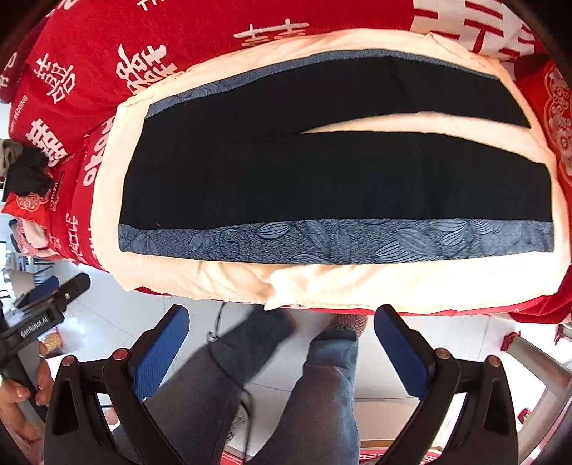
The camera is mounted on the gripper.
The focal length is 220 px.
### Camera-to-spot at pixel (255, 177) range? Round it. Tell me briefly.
The depth is 29cm.

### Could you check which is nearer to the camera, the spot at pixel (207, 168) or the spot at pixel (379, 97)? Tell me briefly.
The spot at pixel (379, 97).

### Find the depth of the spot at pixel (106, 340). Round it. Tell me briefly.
112cm.

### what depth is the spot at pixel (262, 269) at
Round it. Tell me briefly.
Roughly 30cm.

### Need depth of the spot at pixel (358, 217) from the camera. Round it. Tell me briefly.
I'd say 25cm.

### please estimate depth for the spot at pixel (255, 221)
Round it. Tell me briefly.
29cm, roughly.

